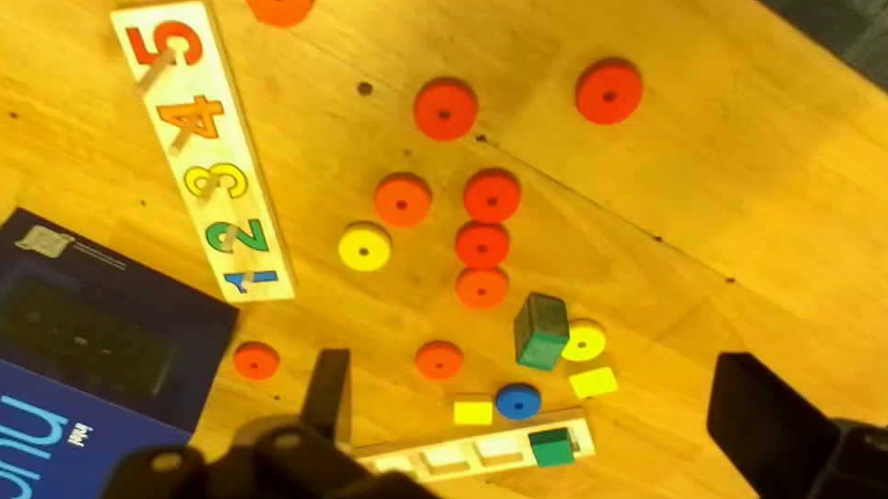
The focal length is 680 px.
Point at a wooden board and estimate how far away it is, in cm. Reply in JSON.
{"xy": [189, 95], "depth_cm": 40.2}
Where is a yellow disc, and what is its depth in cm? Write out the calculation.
Position in the image: (365, 243)
Endpoints: (338, 246), (391, 246)
Apparent size = 391 - 338 = 53 px
Real size ≈ 3.7 cm
Depth = focal length · real size / apparent size = 680 · 3.7 / 53 = 47.5 cm
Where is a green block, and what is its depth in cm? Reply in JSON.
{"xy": [550, 441], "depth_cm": 57.2}
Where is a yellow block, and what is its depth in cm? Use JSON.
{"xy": [595, 381], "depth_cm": 53.3}
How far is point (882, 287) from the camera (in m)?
0.474
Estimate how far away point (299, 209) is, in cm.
46.3
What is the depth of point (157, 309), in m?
0.487
